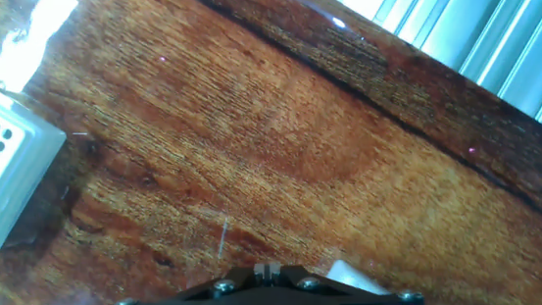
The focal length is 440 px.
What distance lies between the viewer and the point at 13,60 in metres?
0.383

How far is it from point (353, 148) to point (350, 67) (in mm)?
71

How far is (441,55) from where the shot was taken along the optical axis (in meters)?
0.384

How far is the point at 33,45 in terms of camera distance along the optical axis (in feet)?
1.256

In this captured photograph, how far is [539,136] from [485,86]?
6.3 cm

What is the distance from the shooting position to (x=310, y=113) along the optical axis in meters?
0.383

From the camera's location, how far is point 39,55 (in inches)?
15.08

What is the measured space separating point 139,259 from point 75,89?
156 millimetres

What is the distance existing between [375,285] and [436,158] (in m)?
0.122

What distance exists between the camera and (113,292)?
385mm

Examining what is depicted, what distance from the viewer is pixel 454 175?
383 millimetres

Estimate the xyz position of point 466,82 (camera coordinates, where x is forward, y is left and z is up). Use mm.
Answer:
(383, -169, 60)

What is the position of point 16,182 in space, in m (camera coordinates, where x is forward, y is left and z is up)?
(0.349, 0.198, -0.024)

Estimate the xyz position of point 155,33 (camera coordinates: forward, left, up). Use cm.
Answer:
(38.2, 9.9, 10.2)

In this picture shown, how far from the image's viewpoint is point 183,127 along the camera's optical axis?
38.3cm

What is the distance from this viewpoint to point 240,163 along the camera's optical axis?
1.259 ft

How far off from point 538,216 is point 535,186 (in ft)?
0.084

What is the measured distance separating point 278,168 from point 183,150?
0.084 m
